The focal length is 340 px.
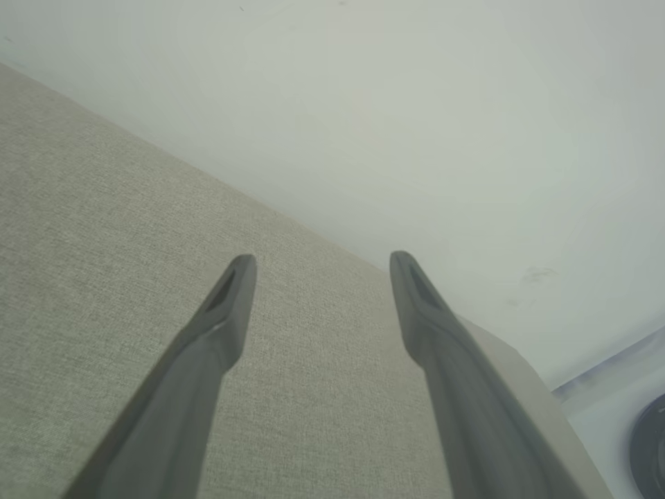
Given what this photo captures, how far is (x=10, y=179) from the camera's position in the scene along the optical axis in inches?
9.03

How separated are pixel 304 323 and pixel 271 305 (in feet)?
0.115

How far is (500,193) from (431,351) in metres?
0.696

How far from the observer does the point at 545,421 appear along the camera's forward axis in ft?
1.654

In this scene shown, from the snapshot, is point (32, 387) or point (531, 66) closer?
point (32, 387)

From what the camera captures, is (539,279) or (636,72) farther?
(539,279)

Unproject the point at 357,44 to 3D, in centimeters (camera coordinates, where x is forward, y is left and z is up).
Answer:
(50.7, -3.8, 31.6)

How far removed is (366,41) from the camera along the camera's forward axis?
1.656 ft

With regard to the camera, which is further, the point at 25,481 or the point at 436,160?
the point at 436,160

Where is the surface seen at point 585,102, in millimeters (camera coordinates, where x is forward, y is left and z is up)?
(585, -458, 266)

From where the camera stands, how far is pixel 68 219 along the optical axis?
0.236 m

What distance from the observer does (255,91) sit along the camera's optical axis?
0.533m

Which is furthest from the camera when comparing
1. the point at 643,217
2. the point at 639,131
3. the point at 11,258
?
the point at 643,217

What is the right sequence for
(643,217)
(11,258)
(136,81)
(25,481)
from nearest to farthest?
(25,481)
(11,258)
(136,81)
(643,217)

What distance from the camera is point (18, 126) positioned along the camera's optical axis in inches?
10.60

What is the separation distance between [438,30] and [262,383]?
0.549 metres

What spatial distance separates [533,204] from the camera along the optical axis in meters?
0.701

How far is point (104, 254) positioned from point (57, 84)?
46.4 centimetres

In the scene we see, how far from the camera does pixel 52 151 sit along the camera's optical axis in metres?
0.272

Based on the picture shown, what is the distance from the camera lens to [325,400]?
26.5cm

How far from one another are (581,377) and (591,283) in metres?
0.492

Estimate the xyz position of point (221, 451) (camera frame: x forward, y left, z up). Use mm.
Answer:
(195, 64, -115)

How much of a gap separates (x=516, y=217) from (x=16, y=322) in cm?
78.6
